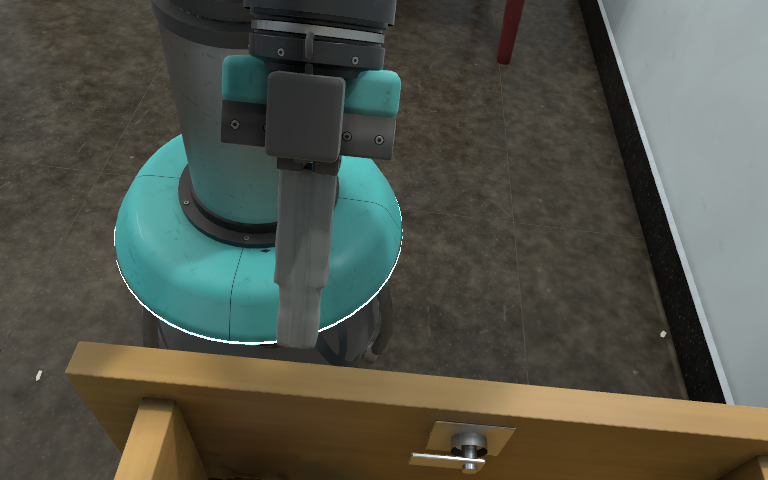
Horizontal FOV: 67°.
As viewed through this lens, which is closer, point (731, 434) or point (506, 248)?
point (731, 434)

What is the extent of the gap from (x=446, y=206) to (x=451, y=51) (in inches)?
24.27

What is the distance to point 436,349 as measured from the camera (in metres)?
1.054

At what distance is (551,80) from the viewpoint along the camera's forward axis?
163.5 centimetres

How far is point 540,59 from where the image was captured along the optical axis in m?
1.698

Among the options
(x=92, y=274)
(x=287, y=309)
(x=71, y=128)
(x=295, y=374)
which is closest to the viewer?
(x=295, y=374)

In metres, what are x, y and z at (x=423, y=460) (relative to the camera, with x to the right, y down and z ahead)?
(0.020, 0.112, 0.296)

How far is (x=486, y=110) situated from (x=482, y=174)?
0.245 metres

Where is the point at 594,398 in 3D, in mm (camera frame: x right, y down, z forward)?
(107, 81, 296)

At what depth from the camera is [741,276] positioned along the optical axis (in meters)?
0.951

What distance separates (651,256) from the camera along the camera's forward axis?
1237 millimetres

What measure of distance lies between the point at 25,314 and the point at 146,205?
1.672 feet

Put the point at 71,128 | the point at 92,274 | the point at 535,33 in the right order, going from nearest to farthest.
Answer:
the point at 92,274 → the point at 71,128 → the point at 535,33

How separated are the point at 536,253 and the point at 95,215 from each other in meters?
0.905

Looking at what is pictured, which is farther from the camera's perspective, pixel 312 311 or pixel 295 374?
pixel 312 311

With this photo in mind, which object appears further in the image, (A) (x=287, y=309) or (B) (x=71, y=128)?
(B) (x=71, y=128)

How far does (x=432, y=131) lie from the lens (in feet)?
4.735

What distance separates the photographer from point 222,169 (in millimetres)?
595

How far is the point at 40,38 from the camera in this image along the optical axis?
1532 millimetres

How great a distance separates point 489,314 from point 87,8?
1.408 metres

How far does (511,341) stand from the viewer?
1.079 meters

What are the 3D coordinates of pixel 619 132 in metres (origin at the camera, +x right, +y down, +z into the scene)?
(0.598, -0.273, 1.481)

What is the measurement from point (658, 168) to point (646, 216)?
0.108 meters
